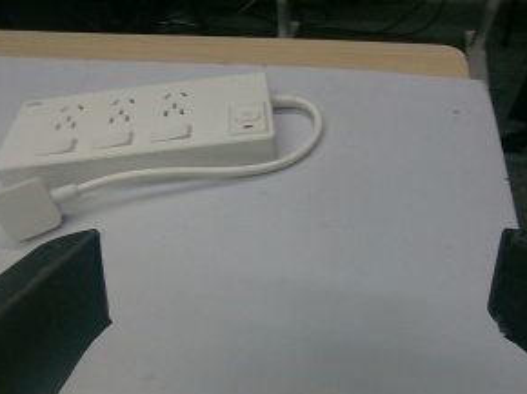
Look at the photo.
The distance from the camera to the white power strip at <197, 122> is 30 cm.
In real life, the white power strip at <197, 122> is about 21 cm long.
